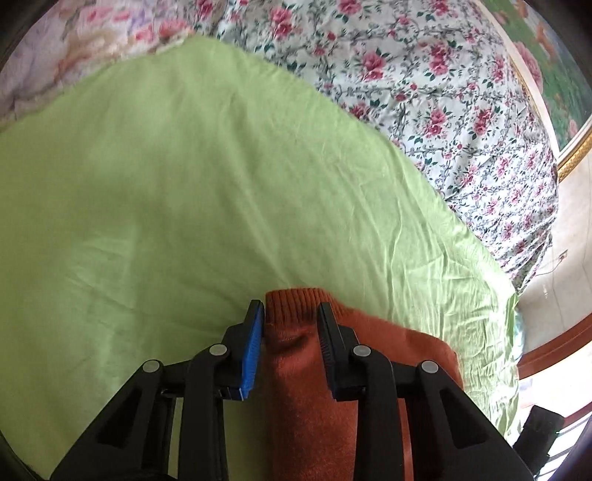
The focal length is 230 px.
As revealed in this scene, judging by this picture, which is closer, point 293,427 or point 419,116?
point 293,427

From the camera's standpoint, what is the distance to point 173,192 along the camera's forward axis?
0.142m

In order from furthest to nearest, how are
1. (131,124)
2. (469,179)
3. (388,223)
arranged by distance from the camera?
(469,179)
(388,223)
(131,124)

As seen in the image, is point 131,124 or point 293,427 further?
point 131,124

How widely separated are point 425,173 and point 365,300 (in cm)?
28.3

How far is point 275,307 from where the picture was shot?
125 mm

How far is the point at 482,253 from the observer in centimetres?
40.4

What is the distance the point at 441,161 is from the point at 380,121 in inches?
5.25

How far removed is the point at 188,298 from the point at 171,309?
12mm

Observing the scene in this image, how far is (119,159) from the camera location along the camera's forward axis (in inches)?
4.92

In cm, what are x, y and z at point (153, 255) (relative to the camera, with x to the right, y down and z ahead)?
(-8.4, 0.5, 12.1)

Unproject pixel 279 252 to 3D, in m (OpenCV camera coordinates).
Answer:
(-0.009, 0.004, 0.170)

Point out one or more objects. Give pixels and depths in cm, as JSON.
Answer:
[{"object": "floral quilt", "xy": [425, 92], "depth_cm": 22.8}, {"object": "green sheet", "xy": [184, 184], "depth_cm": 14.8}]

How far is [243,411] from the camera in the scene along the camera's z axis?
0.361 feet

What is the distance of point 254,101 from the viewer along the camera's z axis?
0.210 meters

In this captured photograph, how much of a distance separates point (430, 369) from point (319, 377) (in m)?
0.064

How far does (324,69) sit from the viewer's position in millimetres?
239

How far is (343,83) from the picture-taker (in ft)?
0.835
